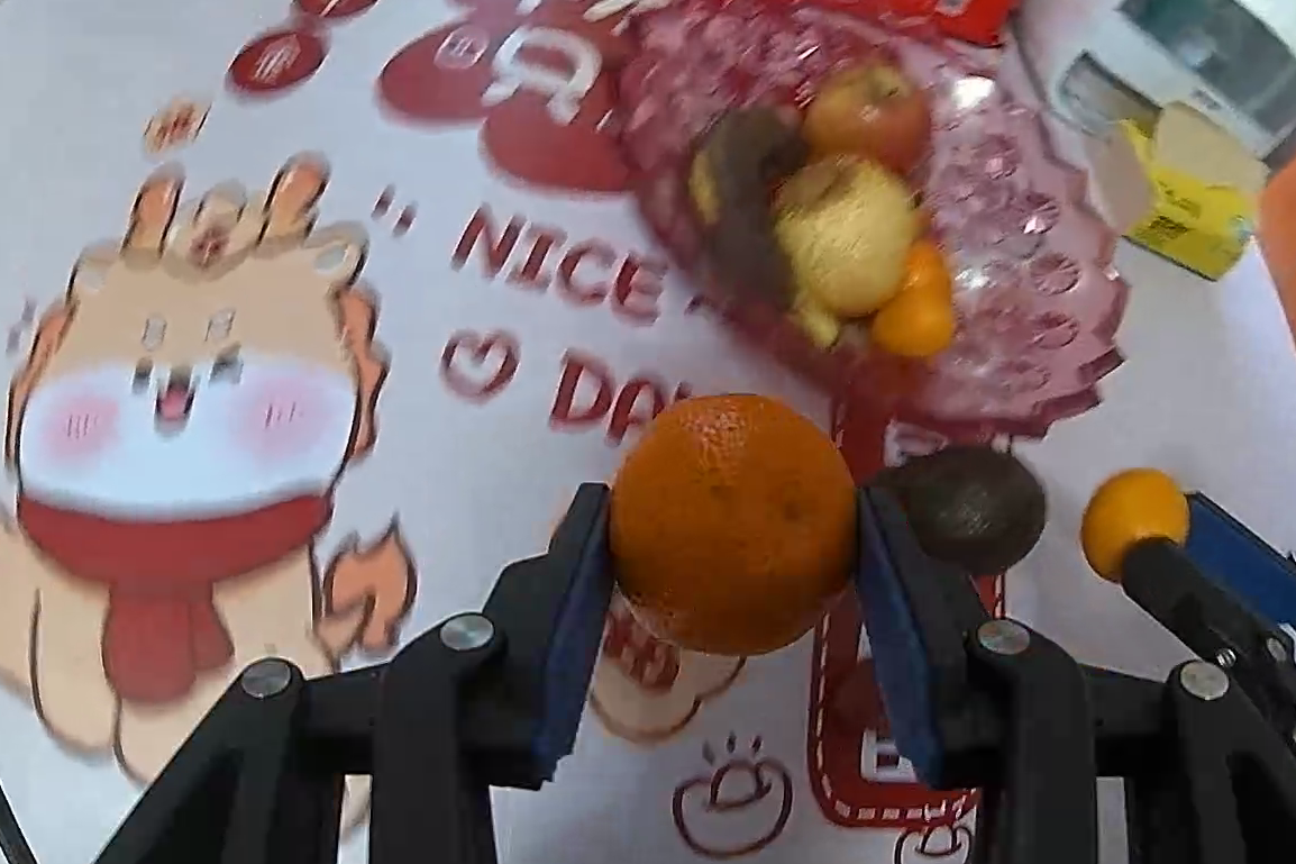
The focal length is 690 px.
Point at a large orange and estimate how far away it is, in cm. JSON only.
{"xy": [731, 499], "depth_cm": 10.2}
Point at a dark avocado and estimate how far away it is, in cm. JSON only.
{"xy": [975, 509], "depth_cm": 24.2}
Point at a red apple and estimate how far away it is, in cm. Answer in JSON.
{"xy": [869, 108], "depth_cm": 32.6}
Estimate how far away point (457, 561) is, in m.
0.219
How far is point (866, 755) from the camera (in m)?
0.227
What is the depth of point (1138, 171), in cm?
45.4
